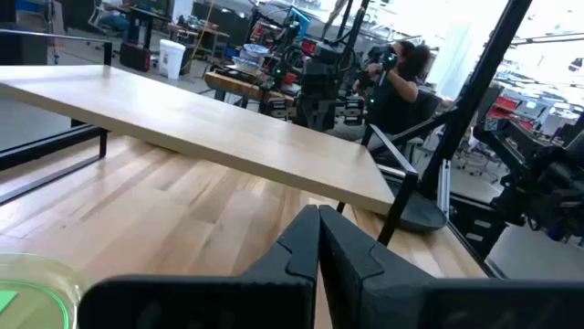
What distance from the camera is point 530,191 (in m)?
0.77

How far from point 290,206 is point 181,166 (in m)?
0.21

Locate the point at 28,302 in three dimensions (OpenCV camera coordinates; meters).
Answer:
(-0.217, 0.111, 0.240)

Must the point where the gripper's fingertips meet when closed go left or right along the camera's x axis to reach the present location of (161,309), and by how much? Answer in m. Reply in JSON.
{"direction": "left", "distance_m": 0.026}

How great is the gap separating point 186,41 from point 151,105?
4.30m

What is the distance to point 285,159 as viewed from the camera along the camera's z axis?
280mm

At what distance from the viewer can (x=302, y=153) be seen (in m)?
0.32

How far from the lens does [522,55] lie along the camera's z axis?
141.50 inches

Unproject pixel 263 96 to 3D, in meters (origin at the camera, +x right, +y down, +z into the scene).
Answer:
(-0.173, -0.394, 1.648)

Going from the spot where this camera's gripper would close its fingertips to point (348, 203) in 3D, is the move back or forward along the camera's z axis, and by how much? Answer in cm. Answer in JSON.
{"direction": "forward", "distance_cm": 14.1}

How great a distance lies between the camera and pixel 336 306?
76 millimetres

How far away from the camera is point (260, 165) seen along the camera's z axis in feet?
0.82

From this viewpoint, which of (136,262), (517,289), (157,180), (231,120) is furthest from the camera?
(157,180)

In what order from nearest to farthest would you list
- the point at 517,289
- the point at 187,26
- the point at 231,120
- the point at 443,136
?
the point at 517,289, the point at 231,120, the point at 443,136, the point at 187,26

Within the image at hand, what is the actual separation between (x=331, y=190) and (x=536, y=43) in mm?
4573

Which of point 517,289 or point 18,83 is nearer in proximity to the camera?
point 517,289

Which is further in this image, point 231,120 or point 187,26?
point 187,26

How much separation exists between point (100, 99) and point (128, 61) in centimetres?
445.6

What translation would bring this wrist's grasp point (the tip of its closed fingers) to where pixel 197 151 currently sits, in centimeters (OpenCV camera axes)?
(-9.2, -3.3, 13.9)

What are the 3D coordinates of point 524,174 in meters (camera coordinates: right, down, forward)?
(0.601, 0.018, 0.763)

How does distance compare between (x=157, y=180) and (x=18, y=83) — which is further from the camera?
(x=157, y=180)

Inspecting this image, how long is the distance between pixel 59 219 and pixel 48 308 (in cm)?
12.5

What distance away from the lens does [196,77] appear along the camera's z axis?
4.33 m

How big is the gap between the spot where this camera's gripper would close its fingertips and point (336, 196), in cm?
14.3

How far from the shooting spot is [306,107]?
0.66m

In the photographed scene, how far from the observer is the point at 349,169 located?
12.14 inches

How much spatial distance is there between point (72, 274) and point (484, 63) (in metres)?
0.81
